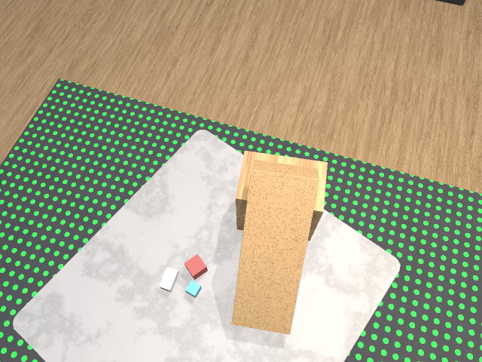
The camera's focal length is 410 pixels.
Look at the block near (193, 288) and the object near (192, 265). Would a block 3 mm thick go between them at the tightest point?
Yes.
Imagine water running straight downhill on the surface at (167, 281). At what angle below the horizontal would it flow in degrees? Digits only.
1
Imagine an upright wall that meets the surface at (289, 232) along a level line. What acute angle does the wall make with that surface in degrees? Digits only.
44
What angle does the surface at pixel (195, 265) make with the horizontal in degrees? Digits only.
0
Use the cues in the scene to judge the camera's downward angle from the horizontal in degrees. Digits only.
64
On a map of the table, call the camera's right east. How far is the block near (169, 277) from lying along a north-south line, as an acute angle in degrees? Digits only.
19
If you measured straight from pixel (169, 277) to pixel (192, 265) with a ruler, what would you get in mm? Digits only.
43
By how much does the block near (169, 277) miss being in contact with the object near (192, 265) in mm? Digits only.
14
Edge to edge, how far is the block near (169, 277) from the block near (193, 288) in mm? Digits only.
23
